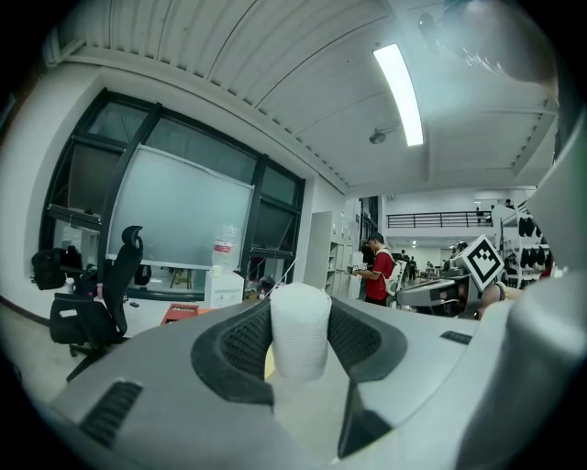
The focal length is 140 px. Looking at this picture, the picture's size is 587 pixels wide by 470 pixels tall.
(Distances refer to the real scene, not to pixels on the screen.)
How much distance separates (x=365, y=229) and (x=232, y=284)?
215.01 inches

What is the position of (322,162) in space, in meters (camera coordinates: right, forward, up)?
(0.514, 2.404, 1.341)

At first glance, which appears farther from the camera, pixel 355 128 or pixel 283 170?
pixel 283 170

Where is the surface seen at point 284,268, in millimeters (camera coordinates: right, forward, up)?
(-183, 2450, -634)

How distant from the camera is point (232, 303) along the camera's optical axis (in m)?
1.13

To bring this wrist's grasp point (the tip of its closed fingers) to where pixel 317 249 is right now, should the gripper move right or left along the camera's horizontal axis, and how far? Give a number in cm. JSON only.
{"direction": "right", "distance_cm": 34.2}

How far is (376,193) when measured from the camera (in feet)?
8.83

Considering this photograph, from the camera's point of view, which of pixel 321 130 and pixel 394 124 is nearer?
pixel 394 124

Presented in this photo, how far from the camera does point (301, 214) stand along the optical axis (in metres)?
2.47

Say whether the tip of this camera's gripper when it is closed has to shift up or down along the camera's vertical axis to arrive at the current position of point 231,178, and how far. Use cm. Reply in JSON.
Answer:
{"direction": "up", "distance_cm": 78.5}

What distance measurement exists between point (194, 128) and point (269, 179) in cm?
132.2

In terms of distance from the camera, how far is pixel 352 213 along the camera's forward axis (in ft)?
11.80

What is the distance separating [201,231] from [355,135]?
240.3 cm

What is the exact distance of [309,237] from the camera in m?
2.26

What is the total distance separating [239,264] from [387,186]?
3.12m

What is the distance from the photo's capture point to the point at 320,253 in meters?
2.04

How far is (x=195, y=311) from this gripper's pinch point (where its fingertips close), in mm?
807

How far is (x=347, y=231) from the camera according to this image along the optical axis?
7.605 ft

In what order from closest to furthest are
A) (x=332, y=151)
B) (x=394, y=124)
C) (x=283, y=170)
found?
(x=394, y=124) → (x=332, y=151) → (x=283, y=170)

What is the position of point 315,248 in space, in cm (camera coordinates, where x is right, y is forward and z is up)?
(32.6, 211.9, -23.1)

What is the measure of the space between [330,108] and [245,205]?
1.67 metres

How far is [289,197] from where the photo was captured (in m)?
2.53

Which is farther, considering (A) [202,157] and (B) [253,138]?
(B) [253,138]

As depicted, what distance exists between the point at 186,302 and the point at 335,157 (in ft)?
9.98

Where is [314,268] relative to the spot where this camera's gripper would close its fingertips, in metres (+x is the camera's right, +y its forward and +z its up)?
(0.286, 1.960, -0.484)

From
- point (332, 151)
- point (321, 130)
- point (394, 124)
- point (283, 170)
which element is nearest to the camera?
point (394, 124)

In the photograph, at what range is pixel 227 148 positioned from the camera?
1.66m
